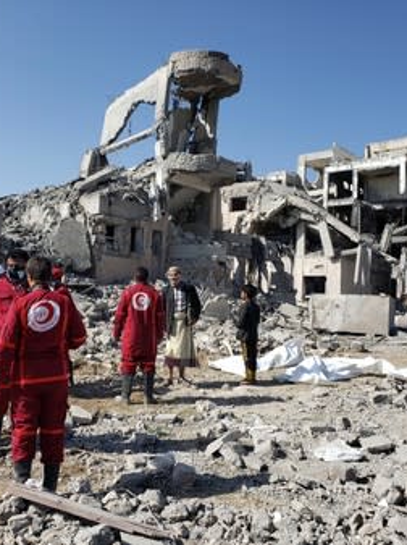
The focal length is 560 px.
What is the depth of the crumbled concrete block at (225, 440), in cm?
462.5
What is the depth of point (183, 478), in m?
3.721
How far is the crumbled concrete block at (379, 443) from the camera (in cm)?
466.8
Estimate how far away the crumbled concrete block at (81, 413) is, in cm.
543.8
